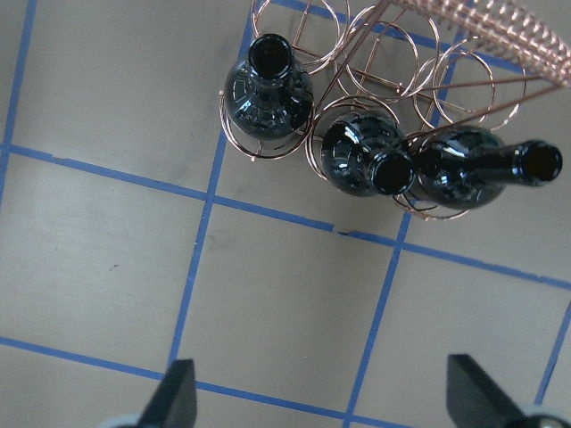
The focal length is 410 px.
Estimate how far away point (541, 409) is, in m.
0.548
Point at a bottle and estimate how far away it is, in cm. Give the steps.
Pixel: (465, 165)
Edge pixels: (479, 206), (493, 135)
Apparent size = sqrt((493 - 479)^2 + (206 - 135)^2) = 72 px
Real size: about 5.4 cm
Depth = focal length * real size / apparent size = 410 * 5.4 / 72 = 30.8 cm
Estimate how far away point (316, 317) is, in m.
0.526
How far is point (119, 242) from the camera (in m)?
0.507
